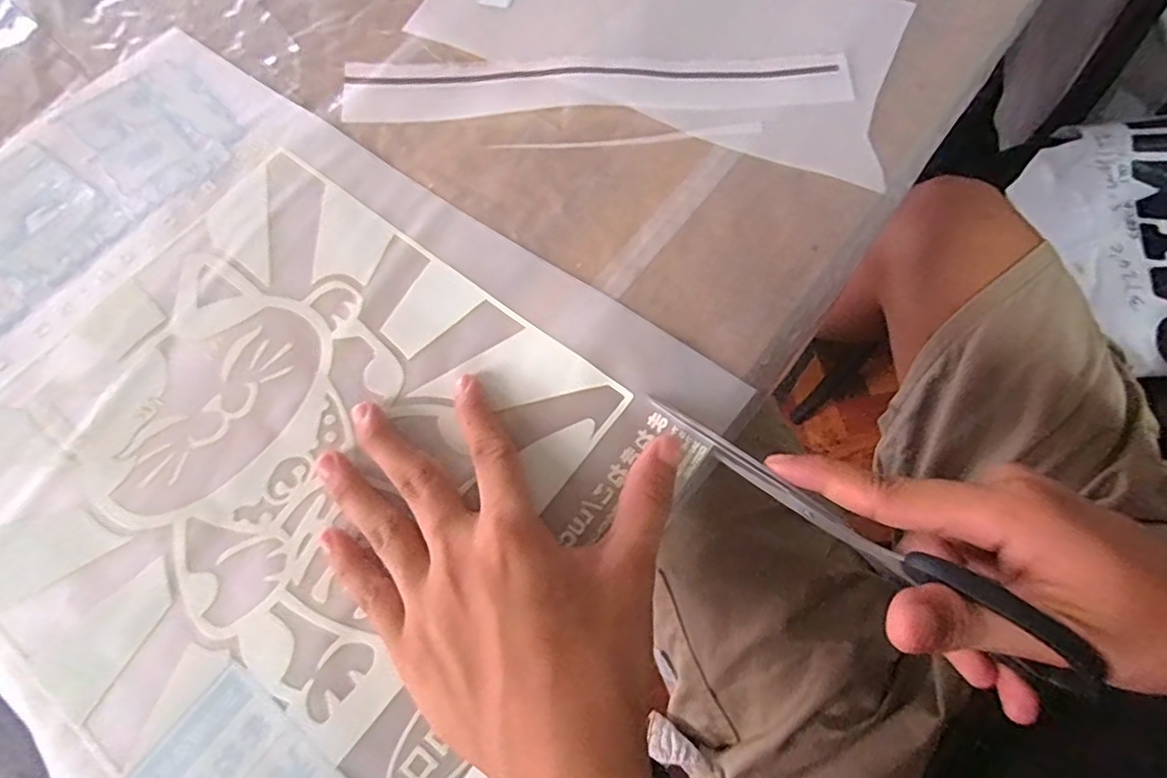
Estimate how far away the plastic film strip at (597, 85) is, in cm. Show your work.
Edges: (343, 95), (851, 79)
Actual size ≈ 29.6 cm
Apparent size = √((851 − 343)² + (95 − 79)²) = 508 px
Focal length ≈ 590 px
Depth = focal length × actual size ÷ apparent size = 590 × 29.6 ÷ 508 = 34.4 cm
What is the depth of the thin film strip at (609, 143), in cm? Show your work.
Edges: (490, 148), (761, 124)
Actual size ≈ 15.2 cm
Apparent size = √((761 − 490)² + (148 − 124)²) = 272 px
Depth = focal length × actual size ÷ apparent size = 590 × 15.2 ÷ 272 = 33.0 cm
